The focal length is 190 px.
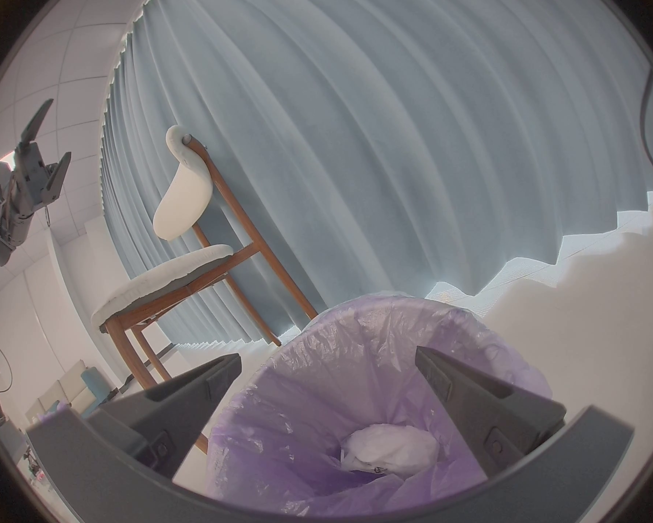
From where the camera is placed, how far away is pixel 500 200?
0.33m

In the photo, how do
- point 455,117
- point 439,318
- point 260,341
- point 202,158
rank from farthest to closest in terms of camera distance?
point 260,341
point 202,158
point 455,117
point 439,318

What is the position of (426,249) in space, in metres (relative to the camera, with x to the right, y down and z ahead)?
(0.271, -0.033, 0.477)

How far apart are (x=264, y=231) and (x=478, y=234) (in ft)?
1.88

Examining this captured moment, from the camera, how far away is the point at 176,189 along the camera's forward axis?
0.51 m

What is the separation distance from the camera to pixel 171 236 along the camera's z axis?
0.62m

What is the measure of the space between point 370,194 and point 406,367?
379 millimetres

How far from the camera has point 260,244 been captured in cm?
50.3

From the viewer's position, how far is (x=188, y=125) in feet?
1.81

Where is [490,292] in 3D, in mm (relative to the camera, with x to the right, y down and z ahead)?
(415, 78, 382)

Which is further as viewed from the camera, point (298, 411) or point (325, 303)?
point (325, 303)

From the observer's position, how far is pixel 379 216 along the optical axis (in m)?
0.44

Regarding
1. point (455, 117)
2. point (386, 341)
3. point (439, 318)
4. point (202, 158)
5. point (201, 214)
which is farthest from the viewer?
point (201, 214)

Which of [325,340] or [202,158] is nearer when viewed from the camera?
[325,340]

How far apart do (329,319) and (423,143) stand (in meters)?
0.37

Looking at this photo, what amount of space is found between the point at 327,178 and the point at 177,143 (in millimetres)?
368

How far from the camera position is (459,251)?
35.9cm

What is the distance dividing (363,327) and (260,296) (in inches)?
25.69

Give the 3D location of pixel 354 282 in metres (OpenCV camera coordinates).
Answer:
(0.087, 0.065, 0.578)

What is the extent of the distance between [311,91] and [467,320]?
1.827ft

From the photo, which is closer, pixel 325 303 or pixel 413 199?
pixel 413 199

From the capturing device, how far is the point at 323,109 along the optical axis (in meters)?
0.39

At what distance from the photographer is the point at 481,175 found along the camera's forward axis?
13.21 inches
